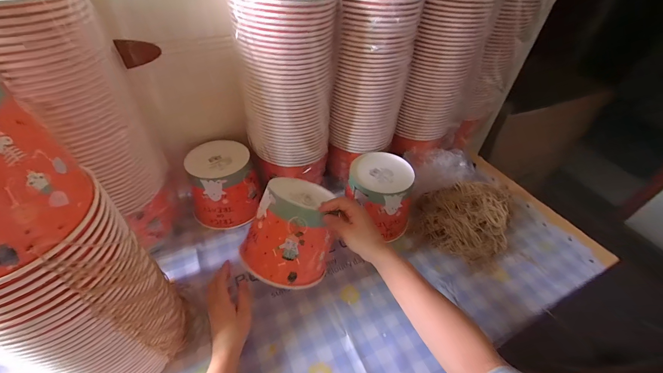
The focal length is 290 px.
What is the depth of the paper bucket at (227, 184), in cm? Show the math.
Edges: (222, 140), (222, 229)
True size ≈ 19.9 cm
Size in the image = 229 - 140 = 89 px
Distance = focal length · true size / size in the image = 290 · 19.9 / 89 = 64.8 cm
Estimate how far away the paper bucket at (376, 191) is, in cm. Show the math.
Edges: (385, 152), (386, 241)
True size ≈ 19.3 cm
Size in the image = √((386 - 385)² + (241 - 152)²) = 89 px
Distance = focal length · true size / size in the image = 290 · 19.3 / 89 = 62.9 cm
